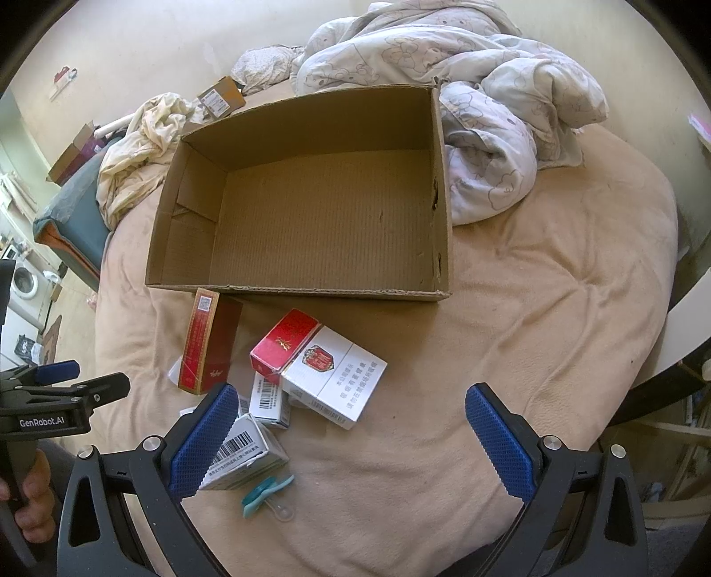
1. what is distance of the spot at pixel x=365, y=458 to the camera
It's 7.0 in away.
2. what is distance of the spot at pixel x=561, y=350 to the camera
It's 7.1 in away.
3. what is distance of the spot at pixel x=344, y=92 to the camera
It's 6.8 in away.
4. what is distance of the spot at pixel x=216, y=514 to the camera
It's 6.5 in away.
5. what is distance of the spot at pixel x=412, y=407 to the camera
It's 7.5 in away.
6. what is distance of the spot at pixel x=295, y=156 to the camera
It's 11.2 in away.
